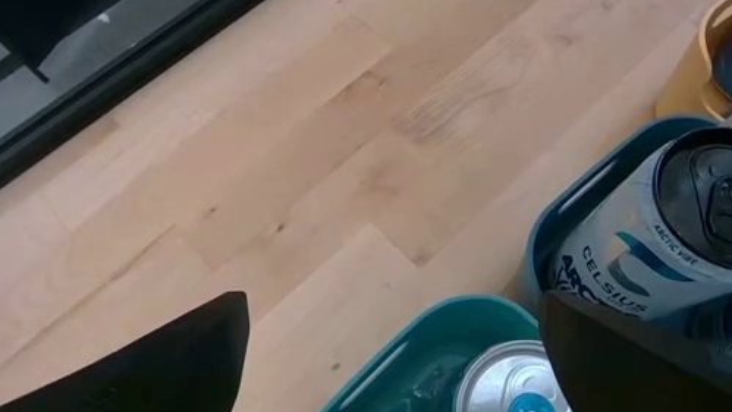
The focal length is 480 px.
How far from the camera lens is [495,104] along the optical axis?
36.4cm

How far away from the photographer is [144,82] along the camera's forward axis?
378mm

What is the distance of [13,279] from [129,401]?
0.336 metres

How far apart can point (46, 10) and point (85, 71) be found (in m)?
0.179

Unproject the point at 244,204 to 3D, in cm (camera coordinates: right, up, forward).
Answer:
(-8.7, 0.1, 33.7)

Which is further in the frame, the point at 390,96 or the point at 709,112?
the point at 390,96

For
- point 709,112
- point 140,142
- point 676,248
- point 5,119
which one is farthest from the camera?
point 5,119

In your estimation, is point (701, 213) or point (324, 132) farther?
point (324, 132)

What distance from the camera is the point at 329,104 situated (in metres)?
0.367

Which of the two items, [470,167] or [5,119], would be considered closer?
[470,167]

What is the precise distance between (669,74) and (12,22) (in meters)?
1.543

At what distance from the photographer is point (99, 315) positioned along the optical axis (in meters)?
0.308

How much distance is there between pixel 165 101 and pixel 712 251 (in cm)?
35.9

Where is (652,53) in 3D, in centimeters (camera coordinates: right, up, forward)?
(22.2, 11.8, 37.9)

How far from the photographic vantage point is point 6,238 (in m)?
0.331

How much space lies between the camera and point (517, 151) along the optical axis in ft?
1.142

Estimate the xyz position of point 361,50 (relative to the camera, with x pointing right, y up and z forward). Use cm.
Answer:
(-0.4, 12.3, 38.6)

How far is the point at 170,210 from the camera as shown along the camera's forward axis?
0.337 metres

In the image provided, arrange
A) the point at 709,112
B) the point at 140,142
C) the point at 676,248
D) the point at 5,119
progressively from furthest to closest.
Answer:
the point at 5,119, the point at 140,142, the point at 709,112, the point at 676,248

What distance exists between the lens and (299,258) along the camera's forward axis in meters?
0.321

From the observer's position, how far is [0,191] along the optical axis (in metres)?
0.345

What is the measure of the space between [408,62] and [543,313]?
12.06 inches

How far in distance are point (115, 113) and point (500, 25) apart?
1.029ft
